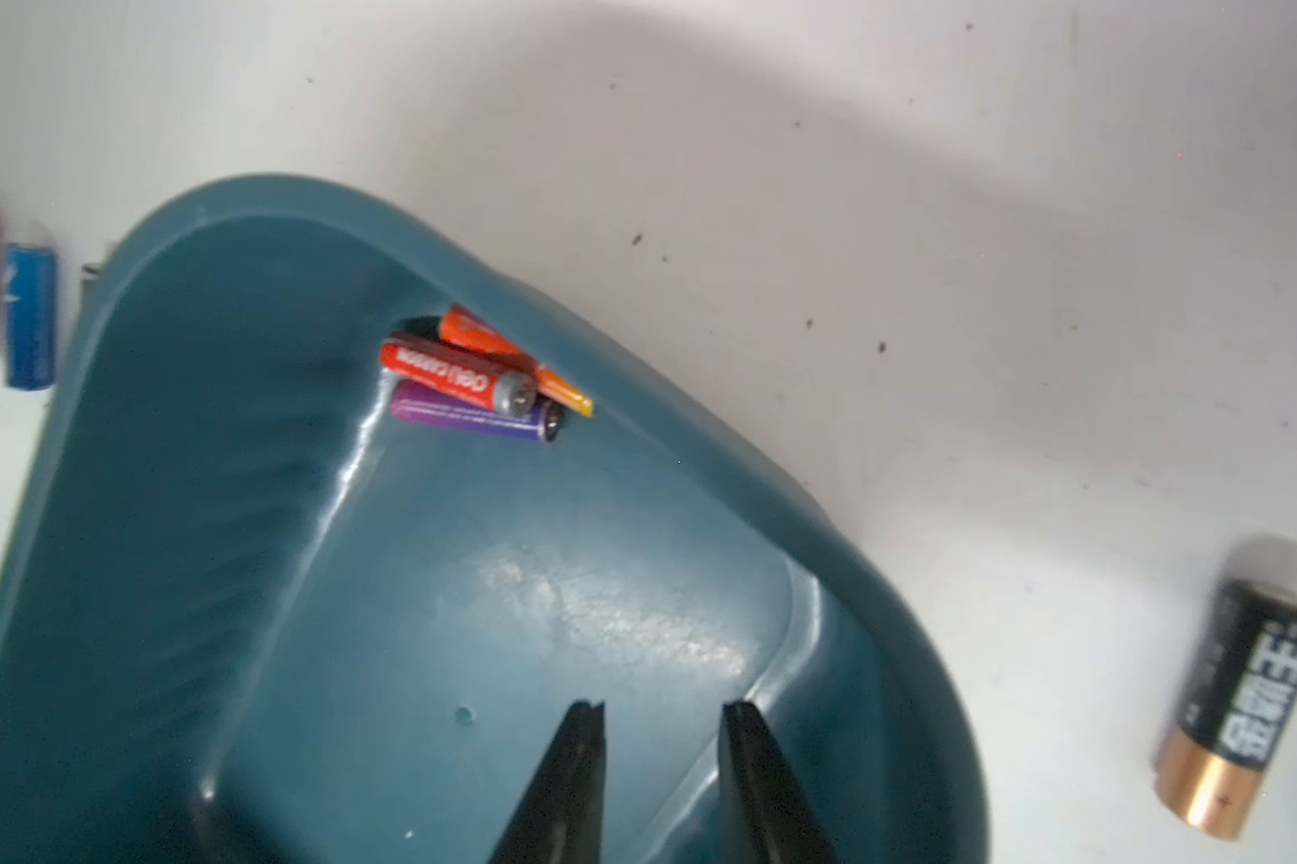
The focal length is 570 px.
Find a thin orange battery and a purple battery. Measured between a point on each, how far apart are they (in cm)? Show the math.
Thin orange battery: pixel (452, 334), depth ≈ 13.5 cm
Purple battery: pixel (418, 404), depth ≈ 14.3 cm
Gap across the image ≈ 1.9 cm
Depth gap = 14.3 - 13.5 = 0.8 cm
Distance = √(gap across the image² + depth gap²) = √(1.9² + 0.8²) = 2.1 cm
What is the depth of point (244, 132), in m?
0.15
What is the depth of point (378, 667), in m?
0.17
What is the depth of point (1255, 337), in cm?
11.2
